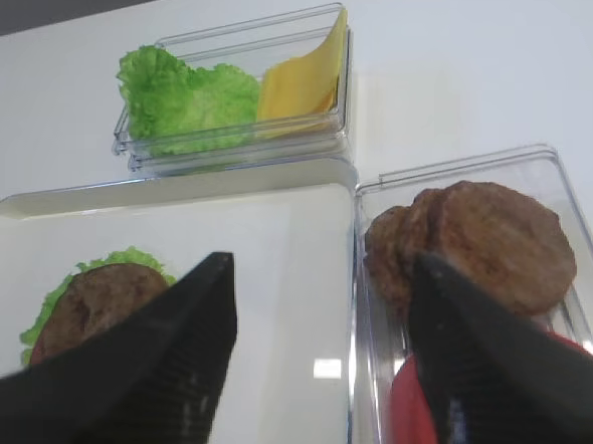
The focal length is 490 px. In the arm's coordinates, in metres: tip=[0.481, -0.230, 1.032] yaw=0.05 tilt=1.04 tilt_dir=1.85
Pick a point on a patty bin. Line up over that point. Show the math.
Patty bin: at (564, 192)
Going straight down, the gripper lands at: (452, 428)
Offset right in the image ≈ 0.091 m
Offset up in the image ≈ 0.126 m
Image right, in the arm's axes = (cos(yaw), sin(yaw)) = (cos(0.05), sin(0.05)) = (0.999, 0.050)
Image up, in the arm's axes = (-sin(yaw), cos(yaw)) = (-0.050, 0.999)
Move = offset right × image right + offset up × image up = 0.091 × (0.999, 0.050) + 0.126 × (-0.050, 0.999) = (0.085, 0.130) m
Goal = tip + move = (0.481, -0.230) + (0.085, 0.130) = (0.566, -0.100) m
Distance to move = √(0.085² + 0.130²) = 0.155 m
Lined up to begin with (within 0.02 m)? 0.155 ≥ 0.02, so no
